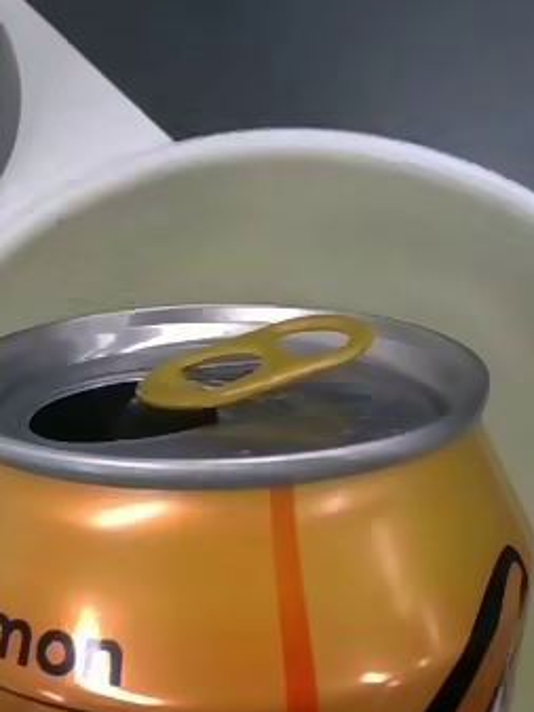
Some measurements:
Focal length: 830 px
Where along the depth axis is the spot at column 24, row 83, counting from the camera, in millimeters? 458
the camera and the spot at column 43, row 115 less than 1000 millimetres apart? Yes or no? Yes.
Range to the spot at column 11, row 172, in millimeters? 451
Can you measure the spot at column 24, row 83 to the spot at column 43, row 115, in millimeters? 22
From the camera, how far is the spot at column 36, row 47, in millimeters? 459
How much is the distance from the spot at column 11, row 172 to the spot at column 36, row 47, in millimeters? 68
